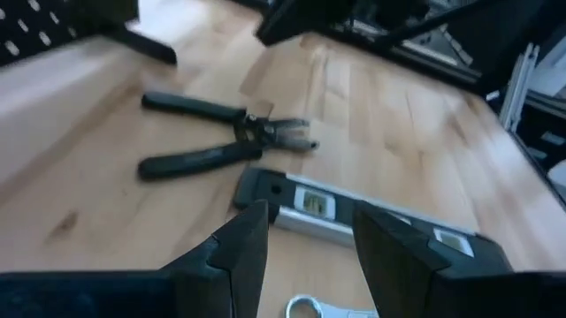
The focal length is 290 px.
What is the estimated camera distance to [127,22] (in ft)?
1.002

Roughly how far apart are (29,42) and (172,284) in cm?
27.9

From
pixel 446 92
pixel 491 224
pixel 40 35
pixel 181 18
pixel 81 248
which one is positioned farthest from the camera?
pixel 446 92

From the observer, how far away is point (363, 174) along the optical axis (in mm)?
274

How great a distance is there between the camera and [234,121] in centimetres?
26.6

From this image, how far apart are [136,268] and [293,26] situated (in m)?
0.213

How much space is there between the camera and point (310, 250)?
19.7cm

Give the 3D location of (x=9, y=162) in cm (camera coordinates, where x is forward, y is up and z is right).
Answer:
(17.7, 0.0, -17.3)

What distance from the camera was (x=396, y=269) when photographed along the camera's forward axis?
7.3 centimetres

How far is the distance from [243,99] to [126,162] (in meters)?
0.140

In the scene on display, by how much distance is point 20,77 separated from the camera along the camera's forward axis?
23.2cm

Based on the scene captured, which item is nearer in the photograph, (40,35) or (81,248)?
(81,248)

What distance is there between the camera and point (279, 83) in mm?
353

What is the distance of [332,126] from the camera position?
318mm

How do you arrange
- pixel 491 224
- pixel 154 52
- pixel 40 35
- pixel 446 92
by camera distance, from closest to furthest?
pixel 40 35 < pixel 491 224 < pixel 154 52 < pixel 446 92

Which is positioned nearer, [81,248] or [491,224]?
[81,248]

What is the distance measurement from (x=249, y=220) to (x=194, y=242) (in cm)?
10.8

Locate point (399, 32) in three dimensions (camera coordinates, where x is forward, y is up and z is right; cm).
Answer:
(50.3, 22.9, 20.1)

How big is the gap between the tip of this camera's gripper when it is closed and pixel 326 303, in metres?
0.094

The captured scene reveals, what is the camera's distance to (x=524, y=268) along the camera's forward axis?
0.247 metres

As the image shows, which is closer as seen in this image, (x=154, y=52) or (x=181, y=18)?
(x=154, y=52)

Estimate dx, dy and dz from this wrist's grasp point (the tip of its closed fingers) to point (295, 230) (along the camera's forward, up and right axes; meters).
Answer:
(0.094, -0.030, -0.003)

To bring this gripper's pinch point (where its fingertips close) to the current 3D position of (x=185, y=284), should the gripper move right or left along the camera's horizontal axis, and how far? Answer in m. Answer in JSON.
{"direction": "left", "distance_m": 0.023}

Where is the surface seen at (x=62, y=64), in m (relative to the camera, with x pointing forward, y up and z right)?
(0.259, 0.089, -0.204)

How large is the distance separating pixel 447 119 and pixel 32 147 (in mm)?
478

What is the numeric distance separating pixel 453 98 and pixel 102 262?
547 mm

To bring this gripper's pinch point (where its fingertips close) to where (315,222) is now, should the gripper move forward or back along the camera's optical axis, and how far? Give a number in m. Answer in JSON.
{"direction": "forward", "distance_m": 0.089}
